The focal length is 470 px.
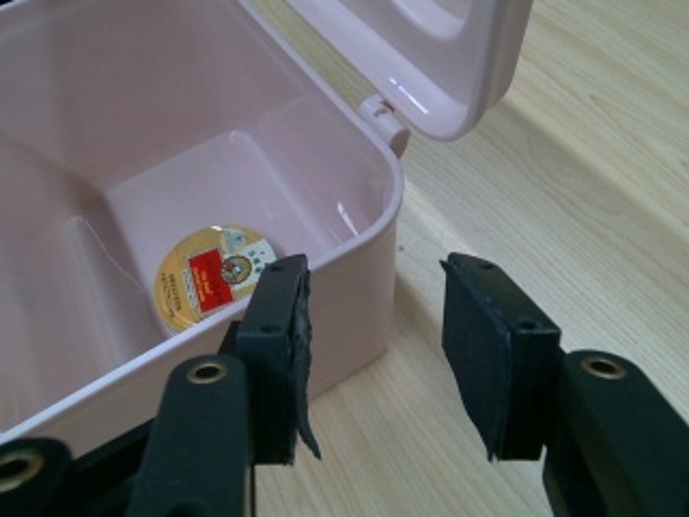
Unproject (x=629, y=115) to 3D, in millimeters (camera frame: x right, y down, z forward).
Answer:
(194, -97, 318)

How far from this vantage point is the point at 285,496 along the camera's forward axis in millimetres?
217

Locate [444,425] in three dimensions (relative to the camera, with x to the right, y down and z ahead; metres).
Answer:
(0.049, 0.081, 0.227)

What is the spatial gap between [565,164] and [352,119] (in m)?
0.198

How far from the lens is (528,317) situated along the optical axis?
7.4cm

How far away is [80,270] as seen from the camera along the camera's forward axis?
0.289 m

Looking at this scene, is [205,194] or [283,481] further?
[205,194]

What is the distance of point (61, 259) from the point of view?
0.948 ft

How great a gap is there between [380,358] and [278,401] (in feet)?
0.587

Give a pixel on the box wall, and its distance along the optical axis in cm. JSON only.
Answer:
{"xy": [22, 216], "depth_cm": 27.5}

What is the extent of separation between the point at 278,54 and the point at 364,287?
10.6 cm

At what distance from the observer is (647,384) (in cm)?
6.5

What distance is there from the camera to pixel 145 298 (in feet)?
0.906

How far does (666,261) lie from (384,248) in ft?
0.640

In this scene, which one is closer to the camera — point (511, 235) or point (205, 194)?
point (511, 235)

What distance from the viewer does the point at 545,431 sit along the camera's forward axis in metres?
0.075

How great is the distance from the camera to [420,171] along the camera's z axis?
31.0cm
